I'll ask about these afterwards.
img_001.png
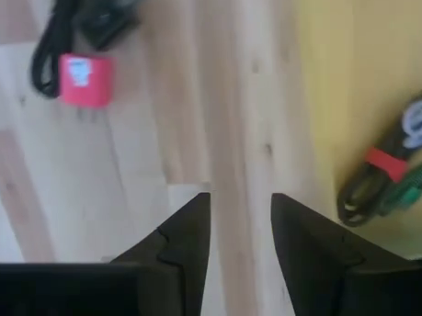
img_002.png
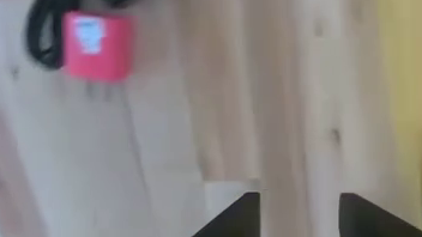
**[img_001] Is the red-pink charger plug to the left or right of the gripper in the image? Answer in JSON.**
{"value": "left"}

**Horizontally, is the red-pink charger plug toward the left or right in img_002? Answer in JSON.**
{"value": "left"}

